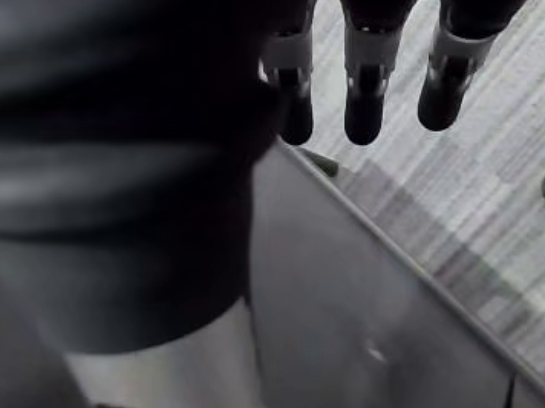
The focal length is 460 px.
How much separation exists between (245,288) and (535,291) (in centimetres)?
56.6

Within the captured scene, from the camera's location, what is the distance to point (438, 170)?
59.4cm

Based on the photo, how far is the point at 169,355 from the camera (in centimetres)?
6.3

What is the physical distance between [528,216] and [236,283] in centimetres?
56.4

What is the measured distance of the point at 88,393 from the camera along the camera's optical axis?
0.224ft

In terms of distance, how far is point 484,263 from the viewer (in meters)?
0.56

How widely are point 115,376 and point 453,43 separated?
0.12 m

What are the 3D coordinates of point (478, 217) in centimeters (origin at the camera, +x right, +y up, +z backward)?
(26.1, -1.7, -56.5)

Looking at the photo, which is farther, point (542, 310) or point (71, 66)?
point (542, 310)

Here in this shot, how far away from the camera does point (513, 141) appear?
545mm

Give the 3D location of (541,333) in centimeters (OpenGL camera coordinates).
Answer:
(32.5, -15.7, -52.1)

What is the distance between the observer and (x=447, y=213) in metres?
0.58

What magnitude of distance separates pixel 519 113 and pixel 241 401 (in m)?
0.57

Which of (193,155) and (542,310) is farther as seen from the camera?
(542,310)

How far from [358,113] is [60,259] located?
0.13m

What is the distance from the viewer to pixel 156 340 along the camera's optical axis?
0.06 meters

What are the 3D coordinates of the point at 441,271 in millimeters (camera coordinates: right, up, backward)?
(223, -88, -587)

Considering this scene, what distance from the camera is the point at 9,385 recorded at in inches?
4.22

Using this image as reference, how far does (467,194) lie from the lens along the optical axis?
573 mm

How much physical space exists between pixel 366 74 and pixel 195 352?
4.46 inches

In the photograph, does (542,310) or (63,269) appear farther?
(542,310)
